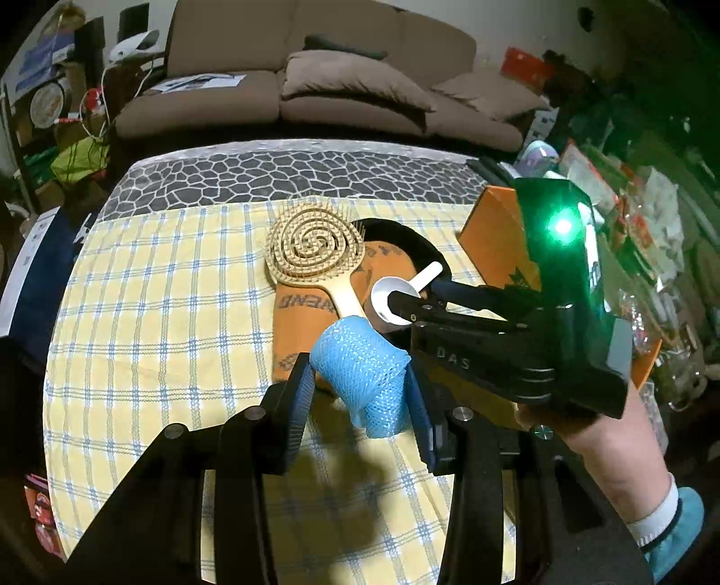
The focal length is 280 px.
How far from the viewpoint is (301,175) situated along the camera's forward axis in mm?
384

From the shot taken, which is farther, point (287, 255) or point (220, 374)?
point (287, 255)

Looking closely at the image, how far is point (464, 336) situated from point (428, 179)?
417 mm

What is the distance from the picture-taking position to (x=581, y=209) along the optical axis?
0.267 ft

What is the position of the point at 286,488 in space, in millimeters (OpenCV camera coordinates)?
(-49, 136, 154)

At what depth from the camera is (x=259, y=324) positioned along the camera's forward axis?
22.9 centimetres

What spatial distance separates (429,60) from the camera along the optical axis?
116.0 cm

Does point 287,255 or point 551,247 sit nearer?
point 551,247

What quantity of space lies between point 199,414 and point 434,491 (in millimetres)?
187

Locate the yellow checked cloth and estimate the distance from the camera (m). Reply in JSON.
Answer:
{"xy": [158, 315], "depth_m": 0.207}

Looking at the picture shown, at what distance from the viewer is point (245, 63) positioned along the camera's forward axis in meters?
0.91

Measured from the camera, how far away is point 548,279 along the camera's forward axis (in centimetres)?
9.7

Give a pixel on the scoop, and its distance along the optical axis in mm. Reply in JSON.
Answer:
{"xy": [382, 297], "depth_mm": 225}

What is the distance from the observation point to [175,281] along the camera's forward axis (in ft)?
0.77

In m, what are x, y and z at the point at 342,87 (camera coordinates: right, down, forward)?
(-0.049, -0.659, 0.727)

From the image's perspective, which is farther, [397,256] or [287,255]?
[397,256]

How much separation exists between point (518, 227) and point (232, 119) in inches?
34.30

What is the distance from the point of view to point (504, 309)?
18.7 centimetres

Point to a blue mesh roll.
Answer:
[365, 374]

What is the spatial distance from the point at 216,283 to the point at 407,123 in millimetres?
953
